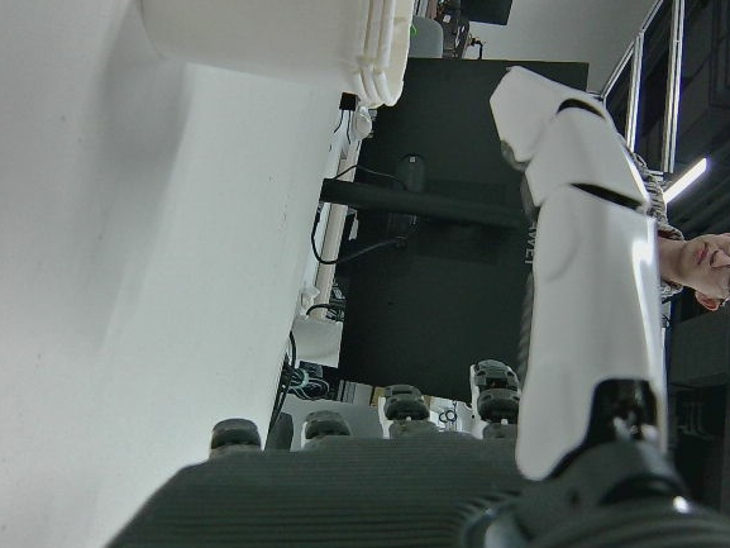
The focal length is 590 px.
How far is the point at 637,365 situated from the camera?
8.7 centimetres

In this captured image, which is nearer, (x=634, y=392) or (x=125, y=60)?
(x=634, y=392)

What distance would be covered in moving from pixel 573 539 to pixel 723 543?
1.8 centimetres

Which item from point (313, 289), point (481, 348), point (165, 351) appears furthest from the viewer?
point (313, 289)

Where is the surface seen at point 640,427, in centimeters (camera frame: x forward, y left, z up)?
(8.5, -4.0, -2.2)

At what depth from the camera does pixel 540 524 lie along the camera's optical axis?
0.270 ft

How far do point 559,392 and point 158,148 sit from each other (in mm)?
273

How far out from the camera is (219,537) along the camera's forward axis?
0.085 meters

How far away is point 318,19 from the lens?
252 mm

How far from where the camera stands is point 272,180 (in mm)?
514

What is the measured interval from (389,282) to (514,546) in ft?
2.711

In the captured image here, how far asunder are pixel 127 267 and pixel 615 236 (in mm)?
256

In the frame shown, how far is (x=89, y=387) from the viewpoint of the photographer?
0.908 ft

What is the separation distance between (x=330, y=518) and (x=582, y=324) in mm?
48

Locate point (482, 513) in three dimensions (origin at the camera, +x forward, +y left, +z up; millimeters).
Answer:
(86, -17, -35)

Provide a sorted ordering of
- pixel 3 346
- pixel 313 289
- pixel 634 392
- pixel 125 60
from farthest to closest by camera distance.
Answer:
1. pixel 313 289
2. pixel 125 60
3. pixel 3 346
4. pixel 634 392

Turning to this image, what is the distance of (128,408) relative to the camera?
31.8cm

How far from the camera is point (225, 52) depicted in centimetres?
28.0

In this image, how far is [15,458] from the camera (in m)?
0.231

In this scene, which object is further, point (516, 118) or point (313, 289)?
point (313, 289)

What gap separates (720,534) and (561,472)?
0.072ft

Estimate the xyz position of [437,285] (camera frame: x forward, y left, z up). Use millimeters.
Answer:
(887, -109, -17)

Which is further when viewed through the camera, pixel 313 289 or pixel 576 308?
pixel 313 289
